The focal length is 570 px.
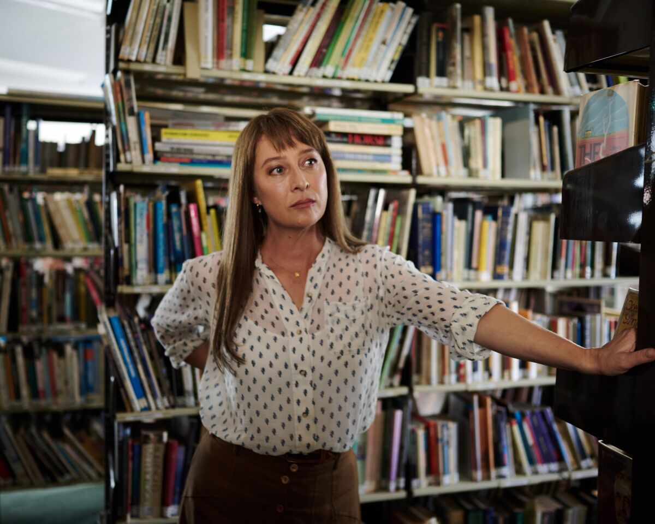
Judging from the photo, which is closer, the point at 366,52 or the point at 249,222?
the point at 249,222

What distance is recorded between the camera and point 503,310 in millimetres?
1130

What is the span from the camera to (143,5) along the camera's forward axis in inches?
76.1

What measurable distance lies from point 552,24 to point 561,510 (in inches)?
86.8

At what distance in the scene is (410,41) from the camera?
226cm

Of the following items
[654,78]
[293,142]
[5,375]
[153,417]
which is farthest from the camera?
[5,375]

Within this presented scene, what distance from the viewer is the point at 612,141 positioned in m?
0.97

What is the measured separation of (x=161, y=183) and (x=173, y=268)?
0.43 meters

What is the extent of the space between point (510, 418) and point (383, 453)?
23.8 inches

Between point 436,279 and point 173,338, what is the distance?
1.12 meters

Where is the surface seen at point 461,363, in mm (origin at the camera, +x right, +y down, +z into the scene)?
(558, 422, 2361)

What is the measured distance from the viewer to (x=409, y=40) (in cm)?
227

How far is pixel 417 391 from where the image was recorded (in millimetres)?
2275

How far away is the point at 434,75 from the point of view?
225 centimetres

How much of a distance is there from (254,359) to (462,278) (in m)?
1.26

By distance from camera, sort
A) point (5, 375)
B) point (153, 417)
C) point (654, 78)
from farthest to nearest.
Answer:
point (5, 375), point (153, 417), point (654, 78)

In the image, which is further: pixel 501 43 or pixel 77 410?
pixel 77 410

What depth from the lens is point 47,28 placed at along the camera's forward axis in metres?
4.44

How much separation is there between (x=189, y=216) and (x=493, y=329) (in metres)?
1.32

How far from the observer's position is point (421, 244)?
7.41 feet

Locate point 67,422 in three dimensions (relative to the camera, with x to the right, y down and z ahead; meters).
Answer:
(-1.60, 0.99, 3.49)

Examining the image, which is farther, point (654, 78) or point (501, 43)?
point (501, 43)

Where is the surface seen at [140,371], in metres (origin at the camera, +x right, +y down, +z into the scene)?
(-0.68, 0.40, 2.06)
